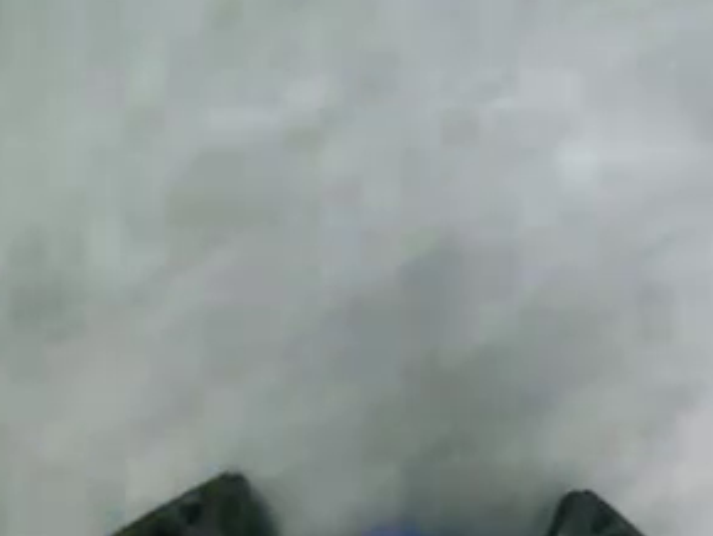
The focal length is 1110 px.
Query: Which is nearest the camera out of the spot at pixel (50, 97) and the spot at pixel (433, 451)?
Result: I'd say the spot at pixel (50, 97).
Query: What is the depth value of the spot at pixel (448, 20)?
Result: Roughly 0.130 m.
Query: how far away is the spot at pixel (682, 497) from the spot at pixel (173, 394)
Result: The distance is about 0.076 m.
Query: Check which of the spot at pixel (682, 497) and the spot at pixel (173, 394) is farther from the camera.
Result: The spot at pixel (682, 497) is the more distant one.
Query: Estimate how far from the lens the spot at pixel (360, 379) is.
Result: Roughly 0.138 m from the viewpoint.
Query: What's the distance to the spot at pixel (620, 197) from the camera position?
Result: Roughly 0.146 m from the viewpoint.
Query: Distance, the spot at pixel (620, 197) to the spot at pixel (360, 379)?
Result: roughly 0.041 m
